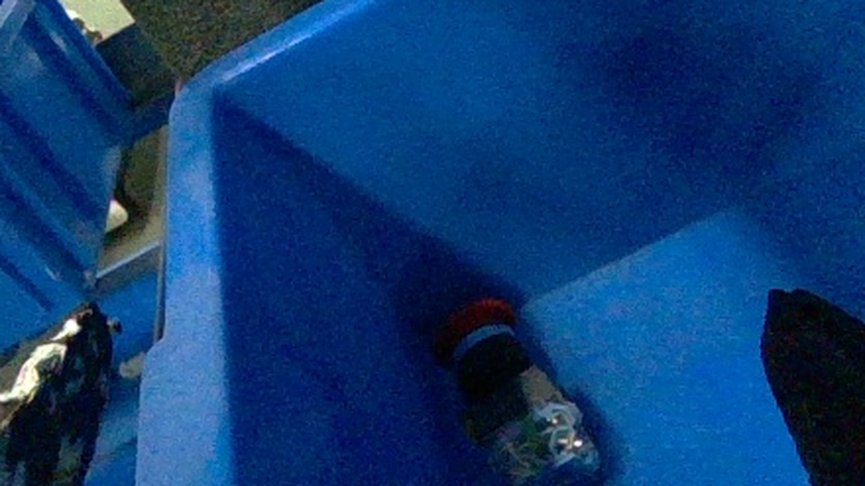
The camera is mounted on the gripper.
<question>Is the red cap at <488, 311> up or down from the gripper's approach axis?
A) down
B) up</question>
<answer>A</answer>
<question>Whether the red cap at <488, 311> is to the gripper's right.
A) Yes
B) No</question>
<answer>A</answer>
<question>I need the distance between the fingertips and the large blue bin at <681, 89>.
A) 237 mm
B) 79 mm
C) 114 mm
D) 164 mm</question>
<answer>A</answer>
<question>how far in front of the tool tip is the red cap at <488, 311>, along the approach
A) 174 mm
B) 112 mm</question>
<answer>A</answer>
